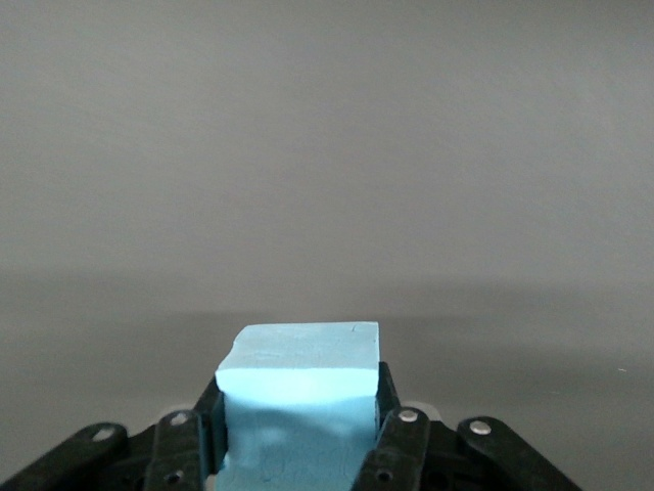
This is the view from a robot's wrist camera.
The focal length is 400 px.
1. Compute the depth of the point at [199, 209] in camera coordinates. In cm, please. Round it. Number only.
31
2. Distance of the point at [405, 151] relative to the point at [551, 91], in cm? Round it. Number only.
12
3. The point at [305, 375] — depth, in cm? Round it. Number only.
13
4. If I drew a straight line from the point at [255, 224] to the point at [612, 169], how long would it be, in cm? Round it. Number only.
28
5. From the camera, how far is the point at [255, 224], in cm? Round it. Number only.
31
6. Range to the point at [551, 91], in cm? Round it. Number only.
30
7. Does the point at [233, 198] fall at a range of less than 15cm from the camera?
No
